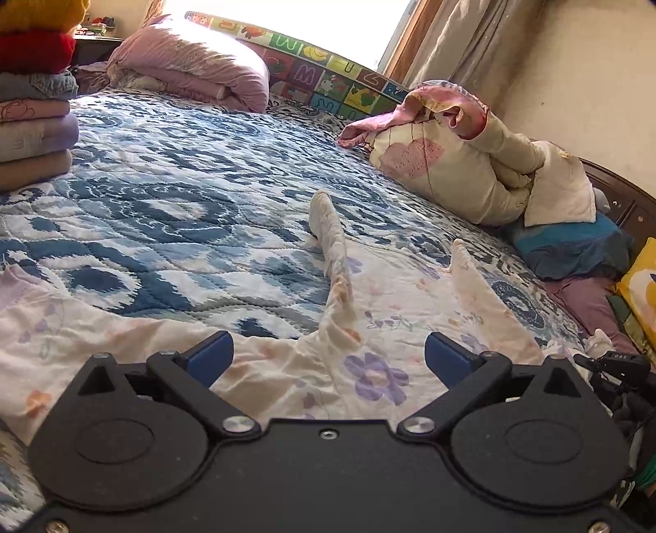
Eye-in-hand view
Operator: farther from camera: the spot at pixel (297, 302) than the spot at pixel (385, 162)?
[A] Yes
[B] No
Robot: [B] No
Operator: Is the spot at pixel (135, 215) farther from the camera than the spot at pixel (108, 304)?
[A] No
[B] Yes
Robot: [B] Yes
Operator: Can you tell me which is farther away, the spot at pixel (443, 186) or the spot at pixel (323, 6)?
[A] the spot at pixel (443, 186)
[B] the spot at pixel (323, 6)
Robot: [B] the spot at pixel (323, 6)
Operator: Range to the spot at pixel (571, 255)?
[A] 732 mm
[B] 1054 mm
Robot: [A] 732 mm
